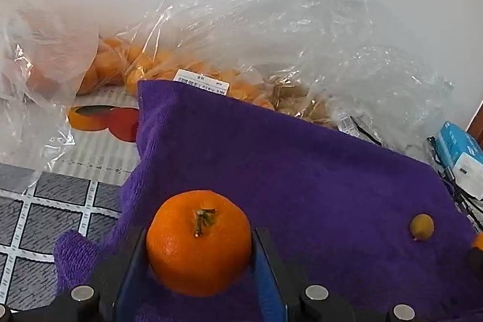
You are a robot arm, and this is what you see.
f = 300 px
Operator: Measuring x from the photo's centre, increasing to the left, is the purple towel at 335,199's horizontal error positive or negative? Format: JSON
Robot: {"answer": "negative"}
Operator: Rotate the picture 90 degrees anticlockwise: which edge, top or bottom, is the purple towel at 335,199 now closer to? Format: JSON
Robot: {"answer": "top"}
